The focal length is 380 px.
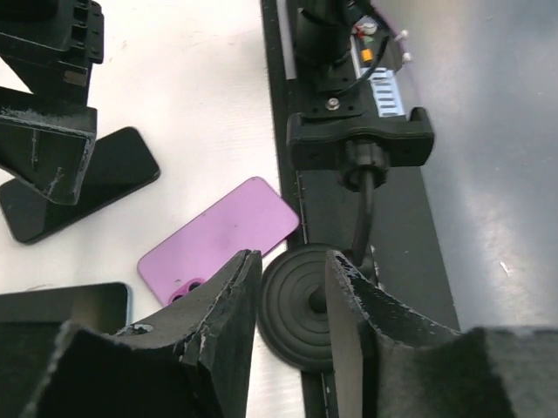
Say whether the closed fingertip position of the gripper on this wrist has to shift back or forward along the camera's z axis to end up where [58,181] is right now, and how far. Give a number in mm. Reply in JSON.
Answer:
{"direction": "forward", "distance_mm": 69}

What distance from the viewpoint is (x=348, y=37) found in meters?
0.414

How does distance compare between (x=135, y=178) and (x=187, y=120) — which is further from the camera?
(x=187, y=120)

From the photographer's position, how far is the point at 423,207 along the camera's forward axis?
0.375 metres

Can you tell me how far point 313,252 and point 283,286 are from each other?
0.042 m

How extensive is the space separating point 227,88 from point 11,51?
27.9cm

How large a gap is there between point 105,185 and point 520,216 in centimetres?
42.0

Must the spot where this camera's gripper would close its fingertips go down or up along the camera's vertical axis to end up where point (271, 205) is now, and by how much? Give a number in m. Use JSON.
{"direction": "up", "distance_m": 0.024}

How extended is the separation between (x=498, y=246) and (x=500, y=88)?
0.665 ft

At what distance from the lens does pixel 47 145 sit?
197 mm

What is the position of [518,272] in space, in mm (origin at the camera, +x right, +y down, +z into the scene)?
(230, 61, 351)

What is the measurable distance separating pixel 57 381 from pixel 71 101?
197 millimetres

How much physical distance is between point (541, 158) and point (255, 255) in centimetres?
40.3

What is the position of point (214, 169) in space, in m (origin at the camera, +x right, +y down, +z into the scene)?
(-0.065, -0.040, 0.392)

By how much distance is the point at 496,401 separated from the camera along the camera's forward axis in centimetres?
2.9

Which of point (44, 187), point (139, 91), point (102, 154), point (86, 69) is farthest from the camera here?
point (139, 91)

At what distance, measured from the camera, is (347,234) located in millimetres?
364

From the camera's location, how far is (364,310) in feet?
0.279

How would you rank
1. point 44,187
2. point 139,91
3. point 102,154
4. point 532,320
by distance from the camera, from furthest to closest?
point 139,91 → point 102,154 → point 532,320 → point 44,187

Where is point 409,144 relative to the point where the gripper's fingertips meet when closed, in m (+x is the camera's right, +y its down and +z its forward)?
(0.064, -0.054, 0.047)

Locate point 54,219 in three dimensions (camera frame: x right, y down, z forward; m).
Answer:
(-0.214, 0.010, 0.368)

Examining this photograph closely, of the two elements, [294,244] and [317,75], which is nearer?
[294,244]

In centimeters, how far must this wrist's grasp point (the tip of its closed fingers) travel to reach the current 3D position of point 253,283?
3.0

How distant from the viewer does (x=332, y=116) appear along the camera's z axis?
0.414 meters

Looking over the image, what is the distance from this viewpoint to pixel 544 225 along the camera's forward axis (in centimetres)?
36.9

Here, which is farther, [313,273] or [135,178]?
[135,178]

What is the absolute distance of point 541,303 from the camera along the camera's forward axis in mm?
339
